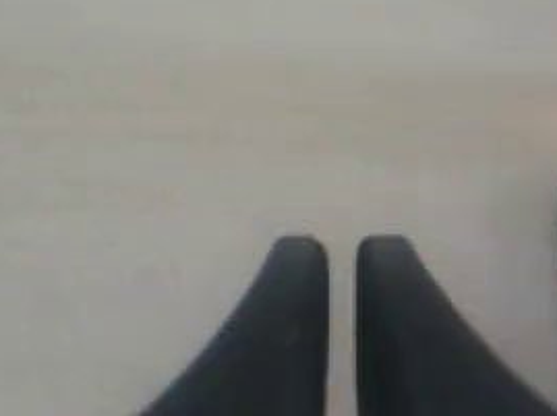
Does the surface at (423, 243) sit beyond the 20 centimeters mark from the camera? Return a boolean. True
